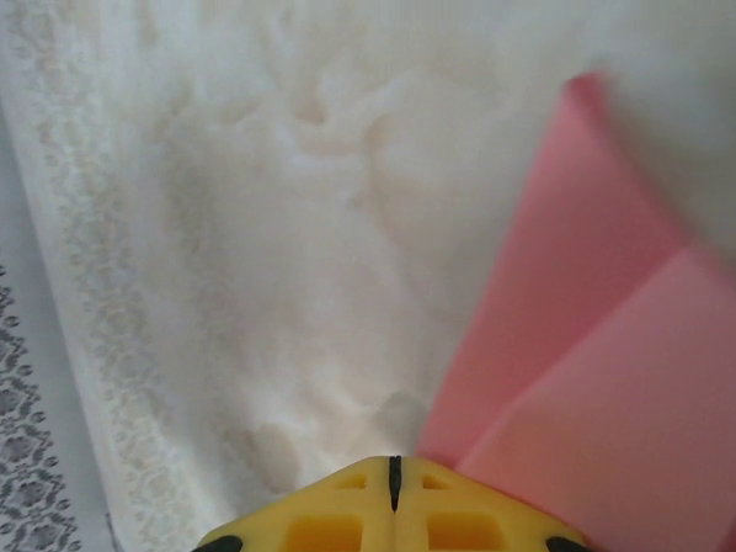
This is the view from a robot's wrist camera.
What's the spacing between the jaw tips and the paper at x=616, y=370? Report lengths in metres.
Approximately 0.051 metres.
